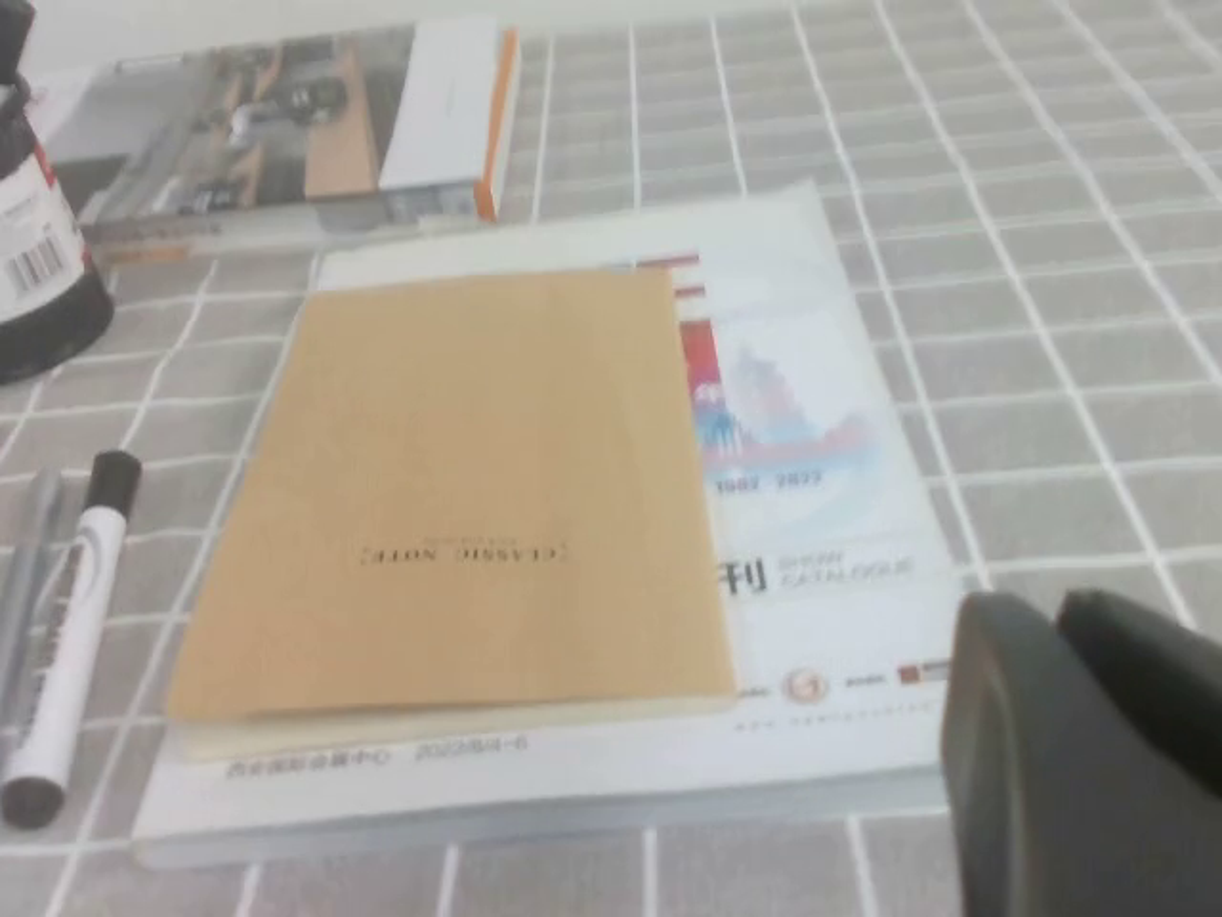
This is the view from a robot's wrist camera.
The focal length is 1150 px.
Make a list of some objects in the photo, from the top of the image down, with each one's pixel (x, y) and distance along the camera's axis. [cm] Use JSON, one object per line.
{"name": "book with orange edge", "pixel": [302, 140], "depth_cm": 56.8}
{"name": "brown notebook", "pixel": [468, 493], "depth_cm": 35.3}
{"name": "white magazine", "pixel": [841, 587], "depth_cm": 32.6}
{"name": "white marker", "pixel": [33, 791], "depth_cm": 29.6}

